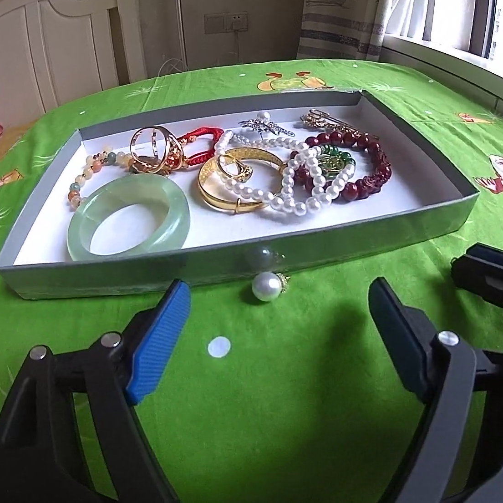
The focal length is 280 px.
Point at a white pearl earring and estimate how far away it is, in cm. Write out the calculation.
Pixel: (267, 285)
Endpoints: (269, 271), (269, 301)
Size in the image = 301 − 271 = 30 px
Real size ≈ 1.4 cm
Distance from the camera = focal length × real size / size in the image = 280 × 1.4 / 30 = 13.1 cm
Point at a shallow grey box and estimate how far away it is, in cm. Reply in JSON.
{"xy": [235, 261], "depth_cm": 12.2}
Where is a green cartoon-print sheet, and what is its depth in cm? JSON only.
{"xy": [304, 388], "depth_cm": 9.7}
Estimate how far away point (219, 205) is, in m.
0.169
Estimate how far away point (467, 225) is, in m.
0.163
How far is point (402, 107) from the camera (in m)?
0.309
